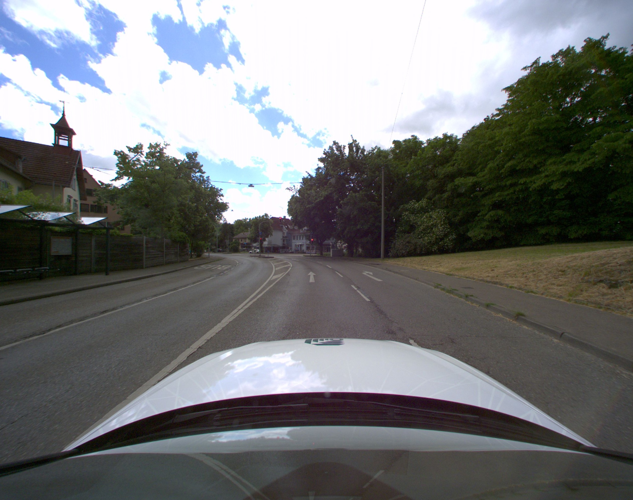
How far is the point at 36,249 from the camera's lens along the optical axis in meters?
9.98

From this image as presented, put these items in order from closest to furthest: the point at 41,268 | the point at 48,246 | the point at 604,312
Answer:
the point at 604,312 → the point at 41,268 → the point at 48,246

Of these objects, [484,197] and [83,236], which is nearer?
[83,236]

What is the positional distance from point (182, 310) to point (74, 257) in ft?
32.8

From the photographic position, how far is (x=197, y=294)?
8.00 m

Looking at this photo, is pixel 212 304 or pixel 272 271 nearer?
pixel 212 304

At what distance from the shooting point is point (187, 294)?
828 cm

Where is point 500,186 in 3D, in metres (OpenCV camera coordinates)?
(17.10, -5.87, 22.57)

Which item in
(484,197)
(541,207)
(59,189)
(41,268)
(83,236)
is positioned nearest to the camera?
(41,268)

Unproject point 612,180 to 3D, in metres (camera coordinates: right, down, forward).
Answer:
(18.59, -4.30, 15.08)

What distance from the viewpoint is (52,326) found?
485cm

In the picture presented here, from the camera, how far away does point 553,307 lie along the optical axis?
5.48m

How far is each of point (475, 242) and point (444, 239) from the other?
2.78 m

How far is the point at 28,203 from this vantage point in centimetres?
907

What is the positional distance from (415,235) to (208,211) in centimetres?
4060

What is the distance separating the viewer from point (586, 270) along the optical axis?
6.74 m

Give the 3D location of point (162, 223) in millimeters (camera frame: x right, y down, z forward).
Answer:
(-12957, -2043, 19391)

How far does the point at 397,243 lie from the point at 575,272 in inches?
698

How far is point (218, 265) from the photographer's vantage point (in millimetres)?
20379

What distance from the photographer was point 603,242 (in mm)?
15477

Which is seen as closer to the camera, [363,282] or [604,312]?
[604,312]

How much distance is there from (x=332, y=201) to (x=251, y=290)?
1097 inches

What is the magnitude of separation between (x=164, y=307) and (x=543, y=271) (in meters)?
12.0
